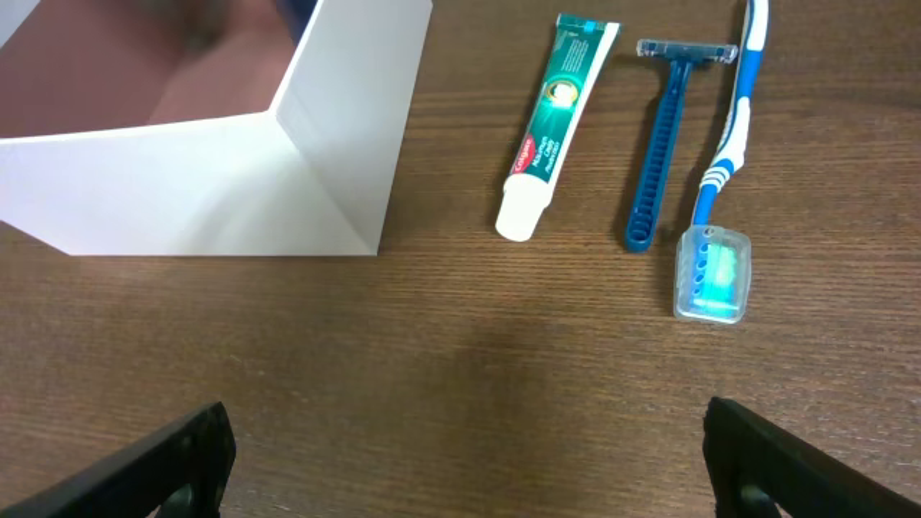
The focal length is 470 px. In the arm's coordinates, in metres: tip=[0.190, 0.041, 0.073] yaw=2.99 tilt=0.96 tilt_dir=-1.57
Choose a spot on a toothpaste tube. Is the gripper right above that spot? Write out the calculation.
Toothpaste tube: pixel (586, 36)
Where the gripper would land: (506, 470)
Gap right in the image ~ 0.055 m
Gap up in the image ~ 0.211 m
Image right, in the arm's axes = (cos(yaw), sin(yaw)) = (cos(2.99), sin(2.99)) = (-0.989, 0.151)
Image up, in the arm's axes = (-sin(yaw), cos(yaw)) = (-0.151, -0.989)
Move = gap right * image right + gap up * image up = 0.055 * (-0.989, 0.151) + 0.211 * (-0.151, -0.989) = (-0.086, -0.200) m
Goal = tip + move = (0.190, 0.041) + (-0.086, -0.200) = (0.104, -0.159) m
Length of the move = sqrt((-0.086)**2 + (-0.200)**2) = 0.218 m
Lined up (within 0.02 m)? 0.218 >= 0.02, so no
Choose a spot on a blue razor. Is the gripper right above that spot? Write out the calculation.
Blue razor: pixel (688, 55)
Where the gripper would land: (506, 470)
Gap right in the image ~ 0.098 m
Gap up in the image ~ 0.179 m
Image right, in the arm's axes = (cos(yaw), sin(yaw)) = (cos(2.99), sin(2.99)) = (-0.989, 0.151)
Image up, in the arm's axes = (-sin(yaw), cos(yaw)) = (-0.151, -0.989)
Move = gap right * image right + gap up * image up = 0.098 * (-0.989, 0.151) + 0.179 * (-0.151, -0.989) = (-0.124, -0.162) m
Goal = tip + move = (0.190, 0.041) + (-0.124, -0.162) = (0.066, -0.121) m
Length of the move = sqrt((-0.124)**2 + (-0.162)**2) = 0.204 m
Lined up (within 0.02 m)? 0.204 >= 0.02, so no
